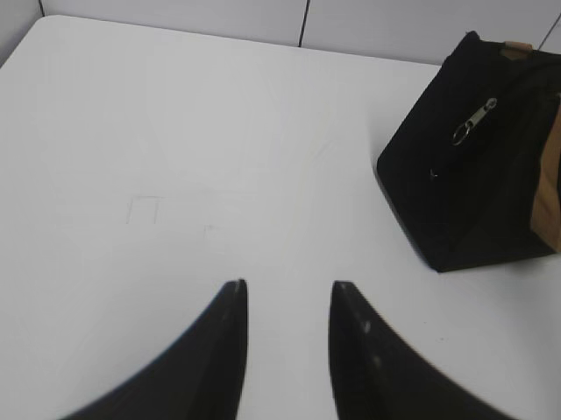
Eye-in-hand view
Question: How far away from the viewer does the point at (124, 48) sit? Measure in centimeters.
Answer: 61.5 centimeters or so.

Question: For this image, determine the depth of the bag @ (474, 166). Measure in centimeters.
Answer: 35.5 centimeters, roughly.

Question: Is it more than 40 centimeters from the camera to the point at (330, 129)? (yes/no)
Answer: yes

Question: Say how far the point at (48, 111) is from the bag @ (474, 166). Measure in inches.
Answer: I get 18.1 inches.

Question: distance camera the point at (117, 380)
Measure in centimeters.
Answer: I'd estimate 32.3 centimeters.

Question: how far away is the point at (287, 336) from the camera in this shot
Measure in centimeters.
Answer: The camera is 35.6 centimeters from the point at (287, 336).

